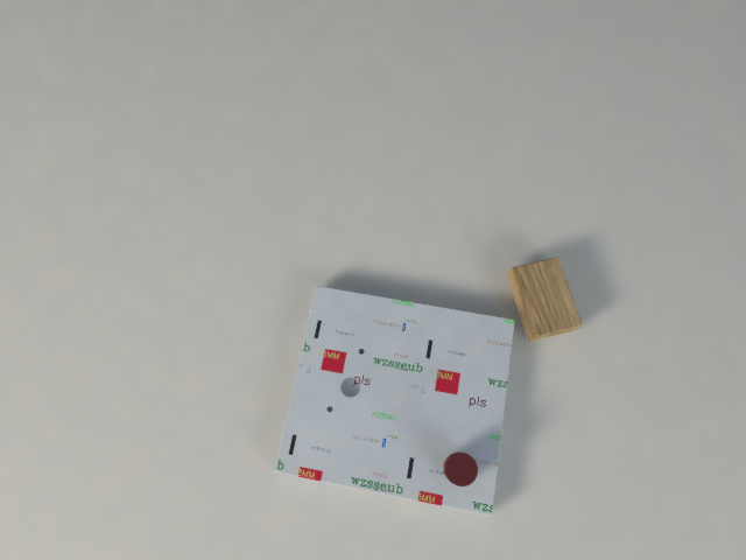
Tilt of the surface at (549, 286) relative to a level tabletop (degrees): 0°
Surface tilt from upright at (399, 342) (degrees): 90°
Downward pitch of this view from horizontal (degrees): 73°
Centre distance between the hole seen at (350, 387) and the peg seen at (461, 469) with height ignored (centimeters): 9.1 centimeters
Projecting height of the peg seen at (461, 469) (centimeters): 1.5 centimeters
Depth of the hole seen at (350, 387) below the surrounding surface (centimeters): 0.5 centimeters
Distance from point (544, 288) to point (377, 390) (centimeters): 14.0 centimeters
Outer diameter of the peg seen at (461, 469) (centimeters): 2.1 centimeters
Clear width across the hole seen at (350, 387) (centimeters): 1.4 centimeters
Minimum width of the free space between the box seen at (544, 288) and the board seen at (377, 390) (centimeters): 0.8 centimeters
